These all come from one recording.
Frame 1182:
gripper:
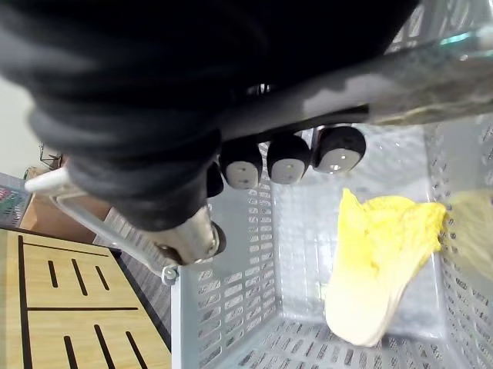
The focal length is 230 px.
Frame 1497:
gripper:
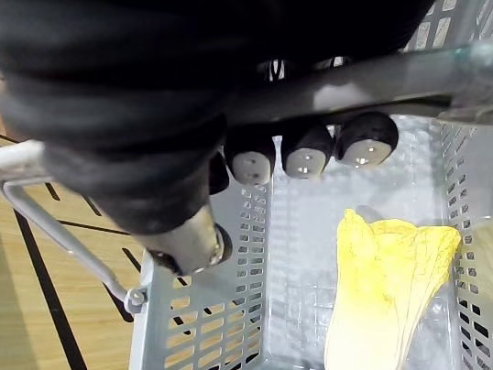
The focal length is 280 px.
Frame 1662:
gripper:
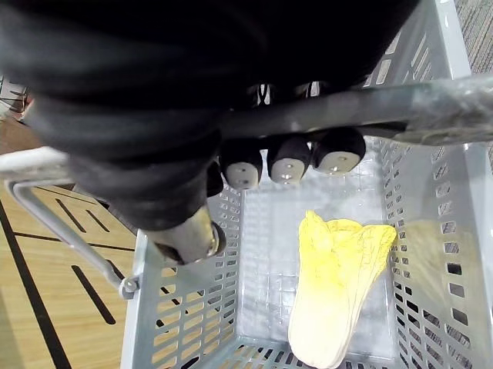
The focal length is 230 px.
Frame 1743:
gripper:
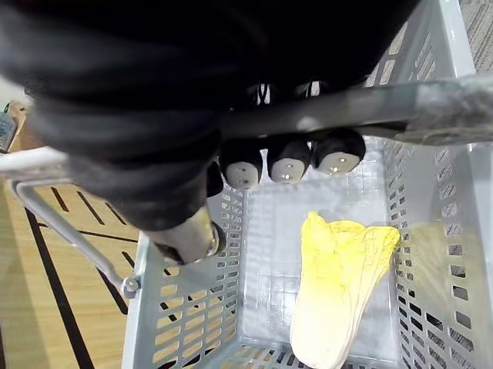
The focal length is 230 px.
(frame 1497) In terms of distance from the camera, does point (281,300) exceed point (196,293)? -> Yes
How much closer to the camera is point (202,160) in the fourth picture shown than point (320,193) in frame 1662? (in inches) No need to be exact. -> 11 inches
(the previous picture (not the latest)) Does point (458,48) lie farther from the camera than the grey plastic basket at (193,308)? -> No
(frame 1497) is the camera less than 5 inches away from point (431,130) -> No
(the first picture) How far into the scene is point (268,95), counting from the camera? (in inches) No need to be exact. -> Around 3 inches
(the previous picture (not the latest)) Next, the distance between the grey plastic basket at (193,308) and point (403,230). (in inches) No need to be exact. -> Around 9 inches
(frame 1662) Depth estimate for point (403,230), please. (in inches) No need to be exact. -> Around 9 inches
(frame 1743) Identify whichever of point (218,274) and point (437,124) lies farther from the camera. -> Point (218,274)
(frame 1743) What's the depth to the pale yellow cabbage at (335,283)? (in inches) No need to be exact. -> Around 10 inches
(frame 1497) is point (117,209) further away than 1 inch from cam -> Yes
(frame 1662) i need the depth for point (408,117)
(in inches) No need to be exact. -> Around 3 inches
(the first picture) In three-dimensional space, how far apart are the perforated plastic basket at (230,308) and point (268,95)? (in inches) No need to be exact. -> Around 10 inches
